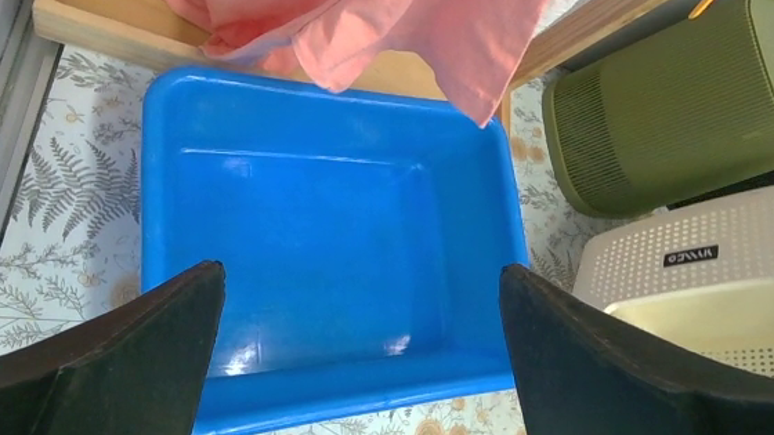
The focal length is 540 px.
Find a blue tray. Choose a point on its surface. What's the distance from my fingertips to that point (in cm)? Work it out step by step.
Where the fingertips would meet: pixel (357, 267), depth ≈ 14.9 cm
Blue tray: pixel (360, 218), depth ≈ 65.2 cm
Forward = object depth - fingertip depth = 65.2 - 14.9 = 50.3 cm
Right of the fingertips ≈ -0.9 cm
Down from the fingertips ≈ 0.5 cm
Total distance = sqrt(forward^2 + right^2 + down^2) = sqrt(50.3^2 + (-0.9)^2 + 0.5^2) = 50.3 cm
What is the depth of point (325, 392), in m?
0.48
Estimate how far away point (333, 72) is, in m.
0.42
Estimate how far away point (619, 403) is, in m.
0.08
